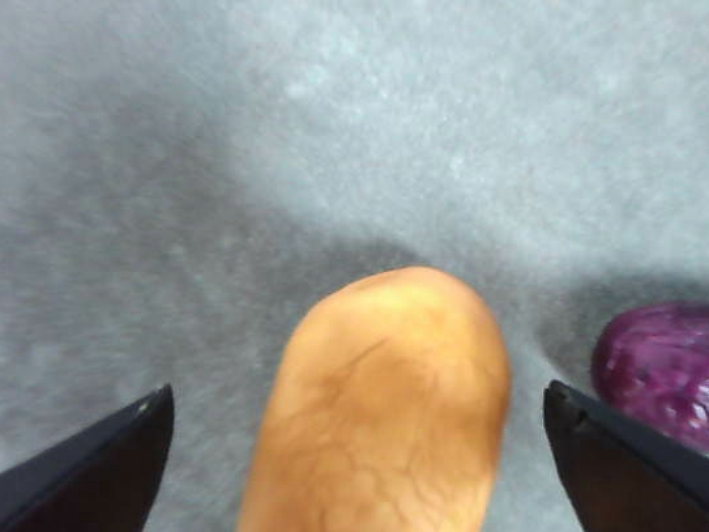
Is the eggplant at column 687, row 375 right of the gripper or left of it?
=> right
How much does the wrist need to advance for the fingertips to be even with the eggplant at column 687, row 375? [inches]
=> 0.5
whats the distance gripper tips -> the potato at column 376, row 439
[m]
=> 0.011
